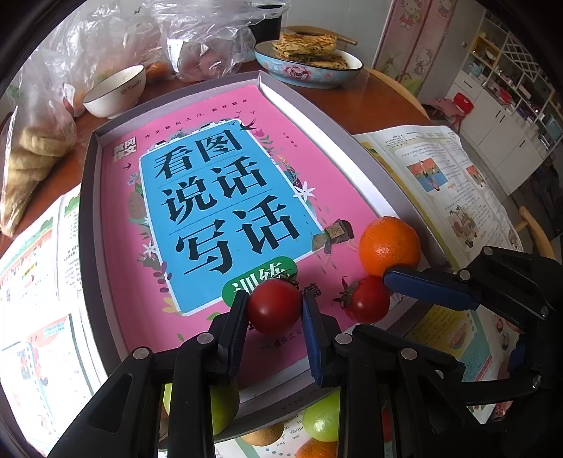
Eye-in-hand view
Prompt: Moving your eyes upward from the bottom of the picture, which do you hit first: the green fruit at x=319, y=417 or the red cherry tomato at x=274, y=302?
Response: The green fruit

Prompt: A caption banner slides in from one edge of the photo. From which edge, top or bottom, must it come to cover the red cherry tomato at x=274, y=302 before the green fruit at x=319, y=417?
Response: Top

